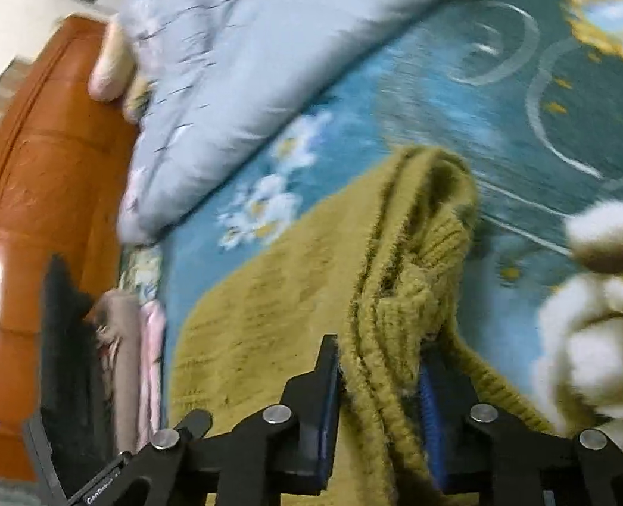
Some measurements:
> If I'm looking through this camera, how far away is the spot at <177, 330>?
around 555 mm
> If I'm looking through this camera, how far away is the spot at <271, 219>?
around 379 mm
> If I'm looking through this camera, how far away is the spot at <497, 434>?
around 63 mm
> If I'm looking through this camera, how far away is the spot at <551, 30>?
around 171 mm
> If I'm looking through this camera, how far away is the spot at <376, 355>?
around 103 mm
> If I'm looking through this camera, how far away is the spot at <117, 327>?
around 561 mm
